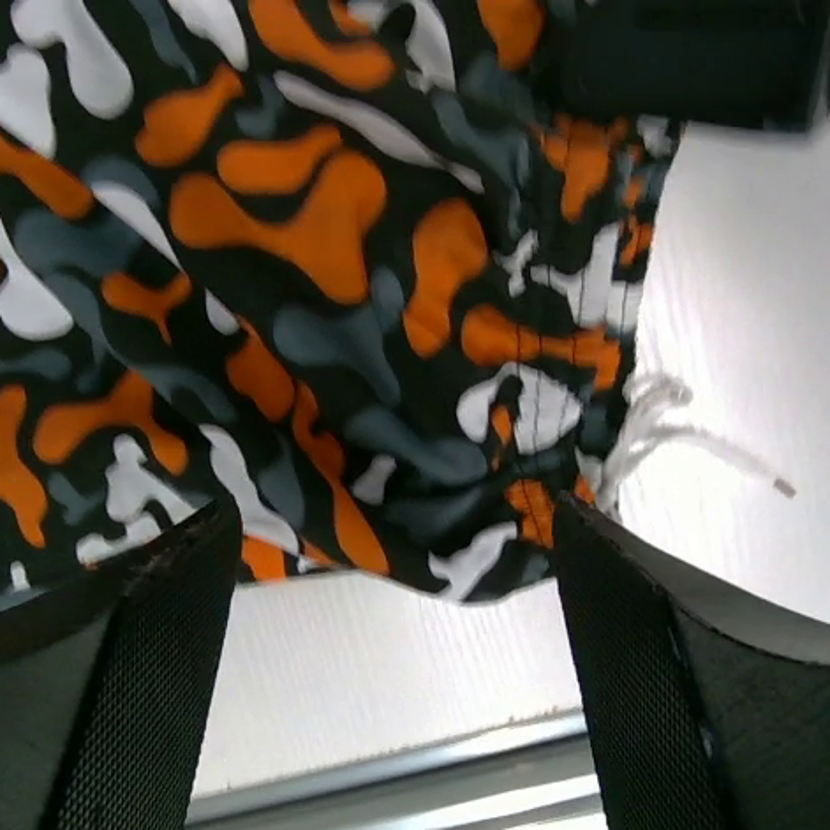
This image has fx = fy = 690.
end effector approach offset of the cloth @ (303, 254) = 91 millimeters
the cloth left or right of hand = Left
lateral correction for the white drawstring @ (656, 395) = Right
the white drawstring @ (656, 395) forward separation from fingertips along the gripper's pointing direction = 87 millimeters
